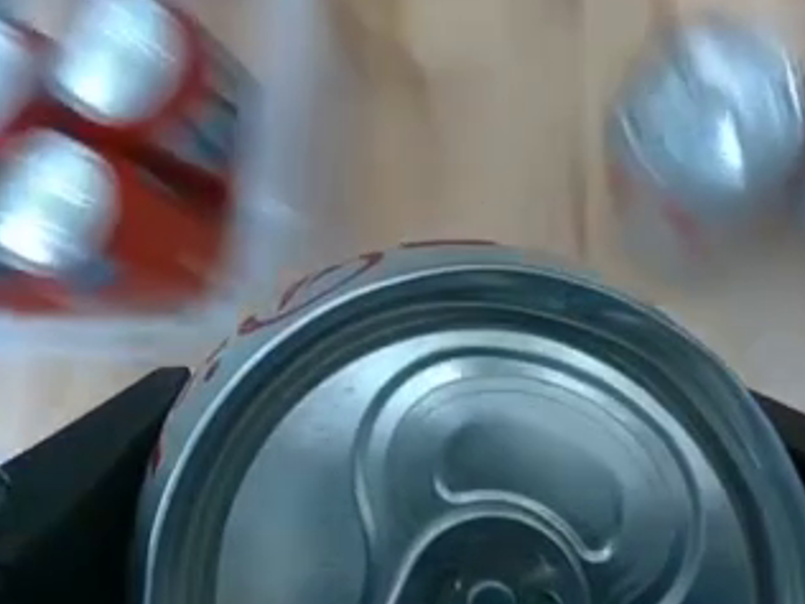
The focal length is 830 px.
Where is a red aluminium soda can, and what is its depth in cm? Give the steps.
Position in the image: (151, 87)
Endpoints: (131, 150), (177, 7)
Size in pixels = sqrt((177 - 131)**2 + (150 - 7)**2) = 150 px
True size ~ 6.0 cm
Distance from the camera = focal length * true size / size in pixels = 830 * 6.0 / 150 = 33.2 cm
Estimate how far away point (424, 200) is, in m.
0.385
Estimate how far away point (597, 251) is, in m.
0.358
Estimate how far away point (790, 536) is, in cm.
8.0
